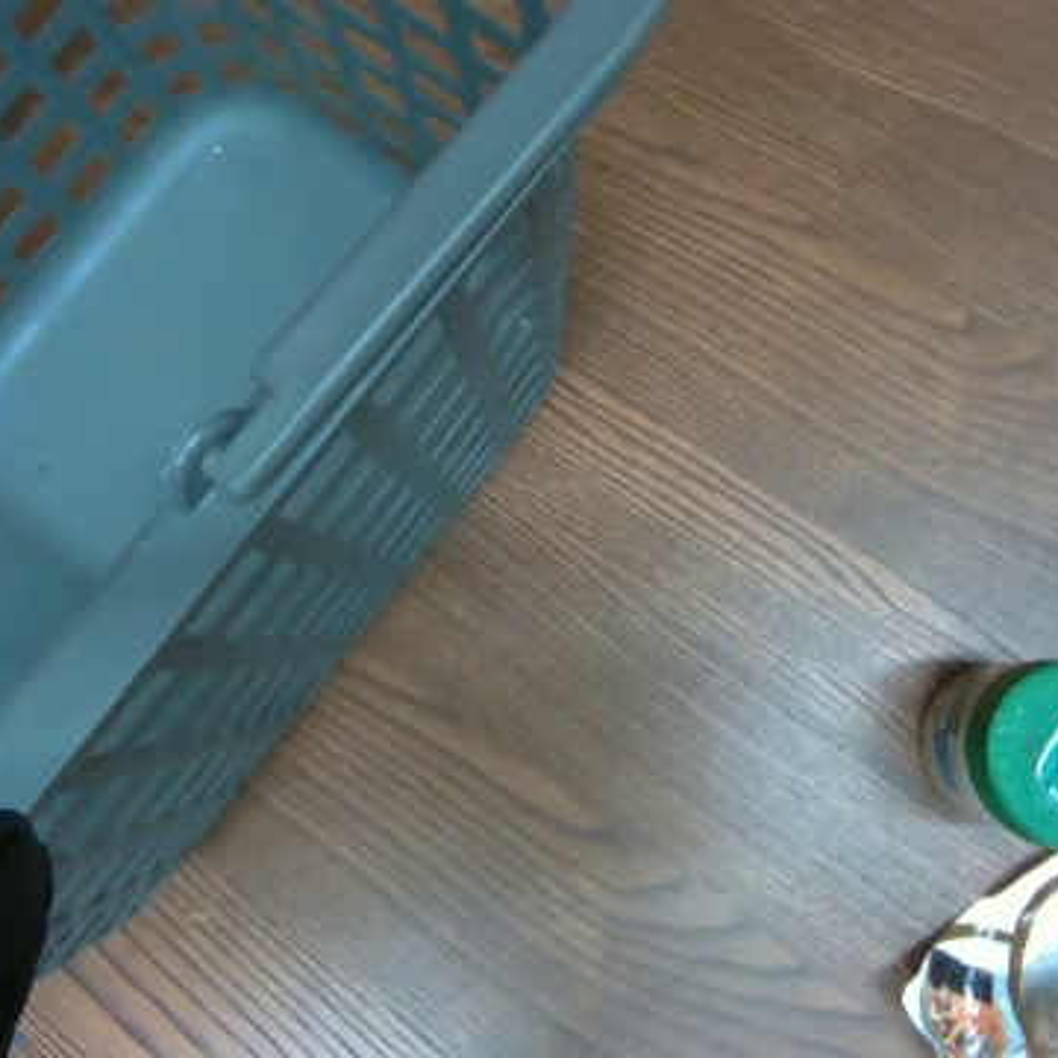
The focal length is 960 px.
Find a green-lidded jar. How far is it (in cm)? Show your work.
Position in the image: (1047, 733)
Opposite edges: (1053, 662), (1053, 847)
Size in the image = 847 - 662 = 185 px
Actual size ≈ 6.2 cm
Depth = focal length · actual size / size in the image = 960 · 6.2 / 185 = 32.2 cm
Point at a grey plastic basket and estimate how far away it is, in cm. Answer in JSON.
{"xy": [89, 280], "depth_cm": 44.4}
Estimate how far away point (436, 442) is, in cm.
31.9
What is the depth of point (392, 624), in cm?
44.0
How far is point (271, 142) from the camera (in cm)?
45.2
